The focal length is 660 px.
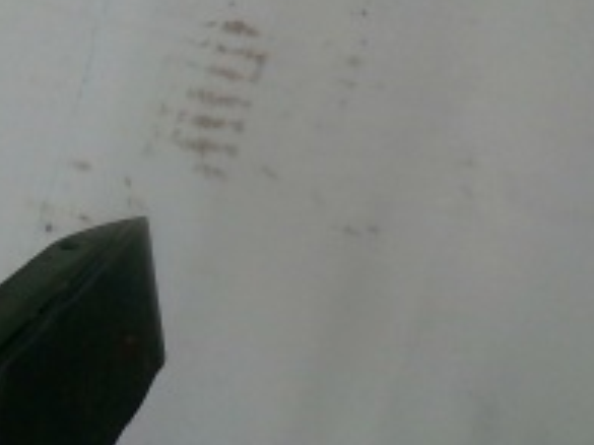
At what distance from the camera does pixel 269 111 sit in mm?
302

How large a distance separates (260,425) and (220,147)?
0.13 meters

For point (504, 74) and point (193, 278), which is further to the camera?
point (193, 278)

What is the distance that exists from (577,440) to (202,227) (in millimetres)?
193

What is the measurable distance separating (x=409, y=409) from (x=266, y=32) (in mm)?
182

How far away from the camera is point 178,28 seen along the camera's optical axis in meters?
0.31

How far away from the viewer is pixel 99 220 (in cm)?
31.4

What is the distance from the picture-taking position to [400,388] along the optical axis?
0.29 metres

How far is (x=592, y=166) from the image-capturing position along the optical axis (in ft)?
0.92

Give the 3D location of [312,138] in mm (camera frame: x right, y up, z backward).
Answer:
(8, 38, -300)

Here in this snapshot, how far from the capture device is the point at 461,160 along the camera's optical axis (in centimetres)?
29.0

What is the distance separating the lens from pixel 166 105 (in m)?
0.31

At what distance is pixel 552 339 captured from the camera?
284 millimetres

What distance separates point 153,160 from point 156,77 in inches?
1.48

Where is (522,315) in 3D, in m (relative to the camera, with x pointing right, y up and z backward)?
(0.101, -0.042, -0.286)

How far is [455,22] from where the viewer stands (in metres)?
0.29

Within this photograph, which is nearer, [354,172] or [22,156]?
[354,172]

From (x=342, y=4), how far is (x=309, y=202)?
3.59 inches

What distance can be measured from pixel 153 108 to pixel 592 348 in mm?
225

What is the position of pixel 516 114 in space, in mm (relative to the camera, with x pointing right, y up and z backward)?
(99, 49, -286)
